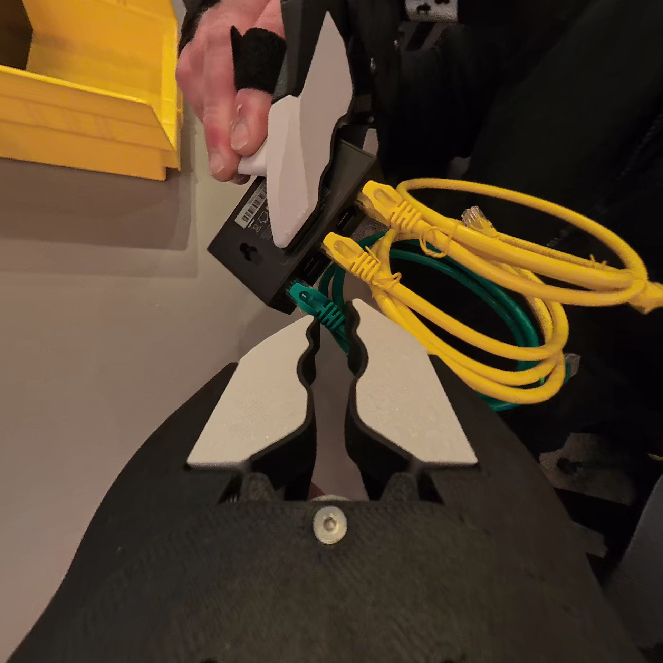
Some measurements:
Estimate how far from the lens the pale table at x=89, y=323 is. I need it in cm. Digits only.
26.2
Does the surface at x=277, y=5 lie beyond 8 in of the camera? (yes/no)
no
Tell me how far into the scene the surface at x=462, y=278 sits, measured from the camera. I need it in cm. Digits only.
17.3
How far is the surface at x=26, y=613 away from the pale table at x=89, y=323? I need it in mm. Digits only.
219
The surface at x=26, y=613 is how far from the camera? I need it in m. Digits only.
0.198
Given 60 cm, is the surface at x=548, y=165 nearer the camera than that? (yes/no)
yes
